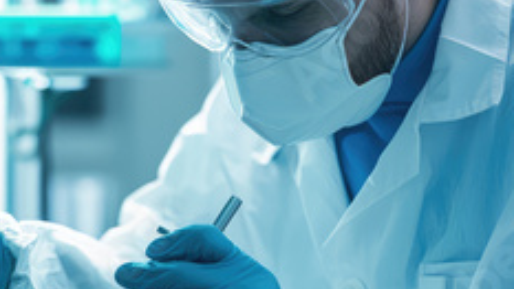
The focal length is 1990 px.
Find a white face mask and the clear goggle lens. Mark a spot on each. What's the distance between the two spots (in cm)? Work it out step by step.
White face mask: pixel (303, 84), depth ≈ 149.1 cm
Clear goggle lens: pixel (257, 9), depth ≈ 144.8 cm
Difference across the image ≈ 6.4 cm
Depth difference = 149.1 - 144.8 = 4.3 cm
Distance = √(difference across the image² + depth difference²) = √(6.4² + 4.3²) = 7.7 cm
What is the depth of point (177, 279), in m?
1.378
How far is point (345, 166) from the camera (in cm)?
164.1
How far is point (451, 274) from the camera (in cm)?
150.0
